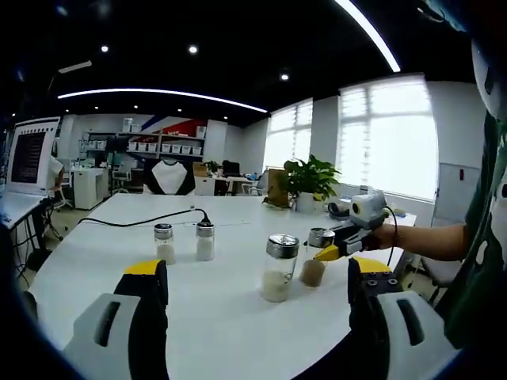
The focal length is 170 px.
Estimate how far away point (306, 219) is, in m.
0.852
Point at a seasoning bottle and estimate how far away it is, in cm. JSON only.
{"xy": [282, 247], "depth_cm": 24.0}
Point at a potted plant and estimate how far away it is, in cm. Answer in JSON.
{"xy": [310, 180], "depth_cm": 96.8}
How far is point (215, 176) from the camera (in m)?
3.128
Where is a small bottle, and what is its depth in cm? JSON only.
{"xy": [164, 239], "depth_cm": 30.2}
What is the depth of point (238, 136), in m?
5.654
